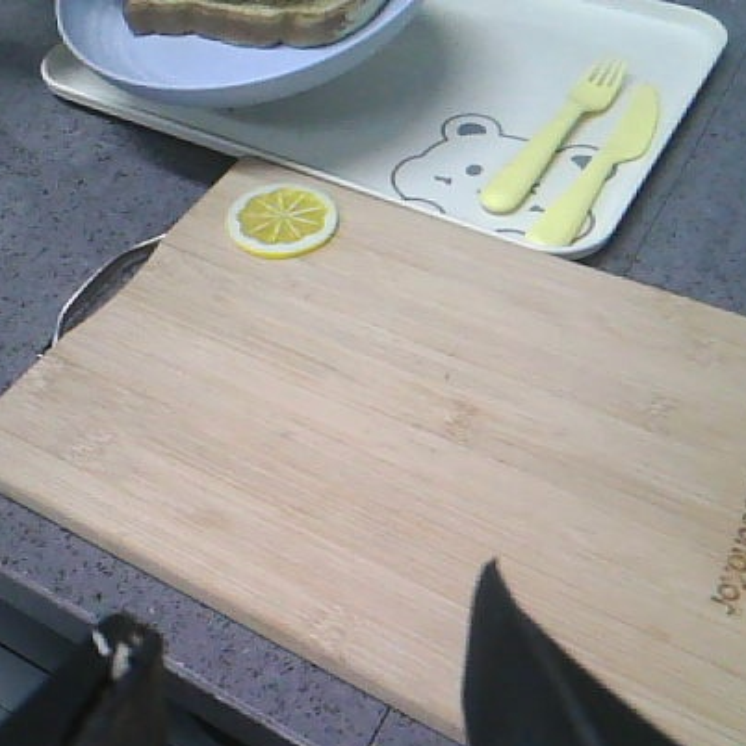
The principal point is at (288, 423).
**Taking the point where the gripper's fingers meet when closed as the origin, give the x, y, z location of the lemon in metres along the camera axes, x right, y down, z forward.**
(-0.007, -0.136, 0.356)

